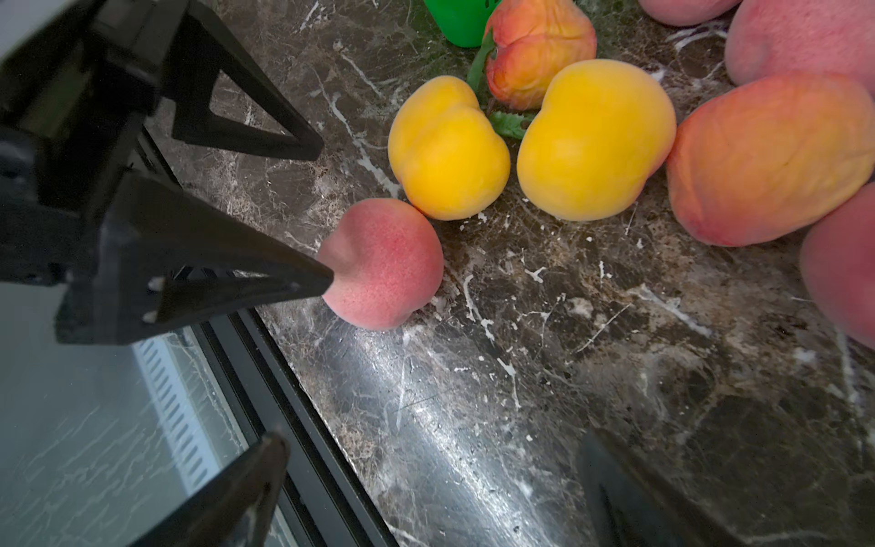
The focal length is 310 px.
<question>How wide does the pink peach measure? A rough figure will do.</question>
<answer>approx. 3 in</answer>
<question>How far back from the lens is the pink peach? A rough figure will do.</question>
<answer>approx. 7 in</answer>
